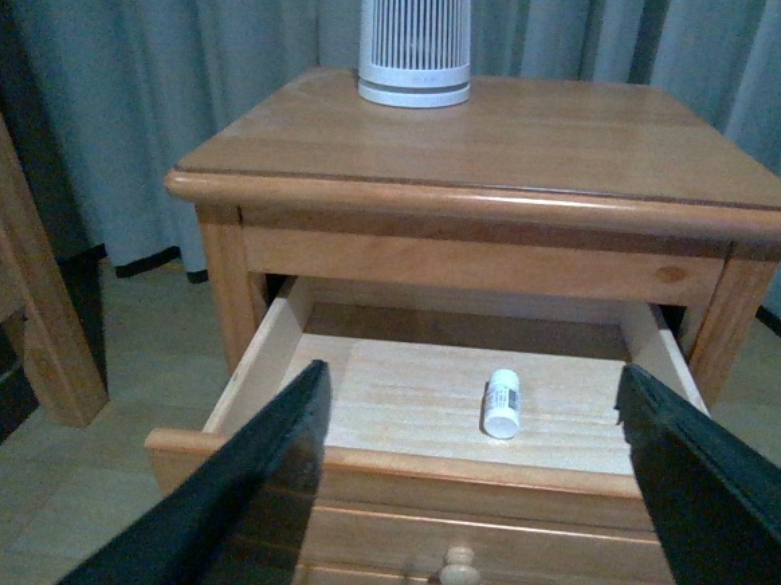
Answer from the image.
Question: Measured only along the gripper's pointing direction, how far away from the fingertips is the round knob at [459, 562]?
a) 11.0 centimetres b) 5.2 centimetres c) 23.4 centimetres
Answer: a)

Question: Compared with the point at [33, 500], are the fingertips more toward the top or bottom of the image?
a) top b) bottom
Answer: a)

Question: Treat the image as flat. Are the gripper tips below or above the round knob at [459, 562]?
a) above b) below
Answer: a)

